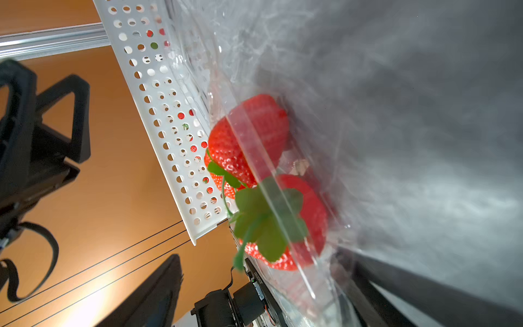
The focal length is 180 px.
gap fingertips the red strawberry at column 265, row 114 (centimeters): 7
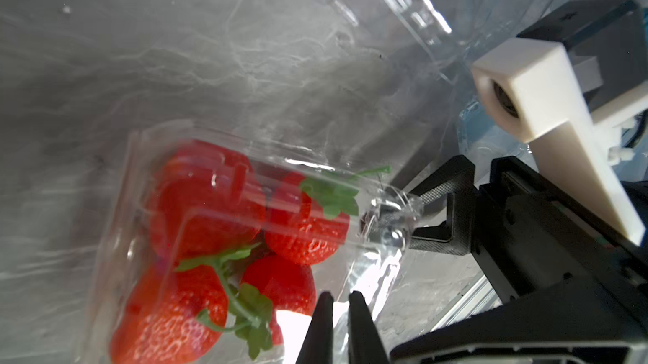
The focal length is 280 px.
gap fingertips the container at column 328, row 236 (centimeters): 3
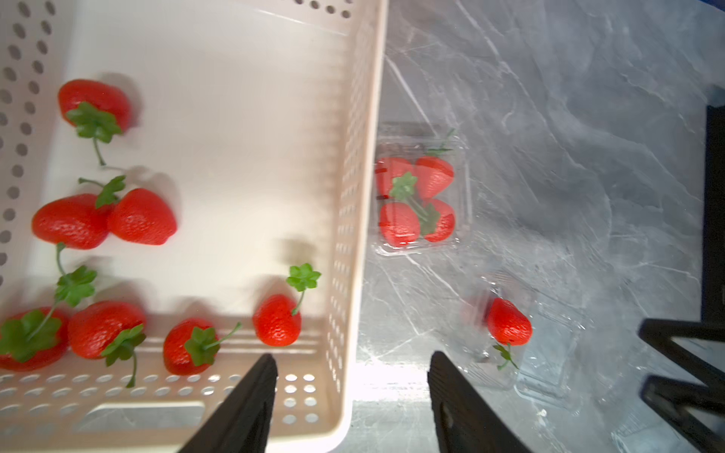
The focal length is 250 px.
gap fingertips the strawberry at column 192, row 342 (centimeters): 16
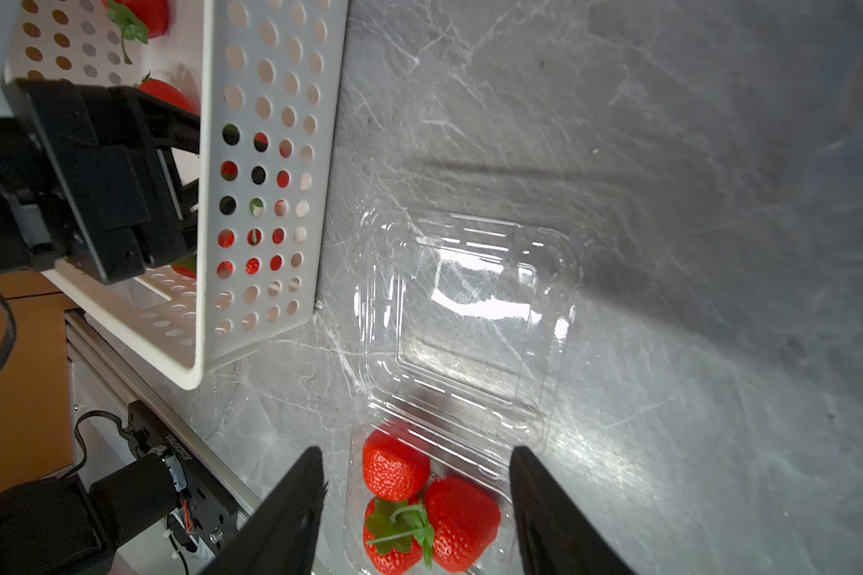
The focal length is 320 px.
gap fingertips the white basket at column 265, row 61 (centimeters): 17
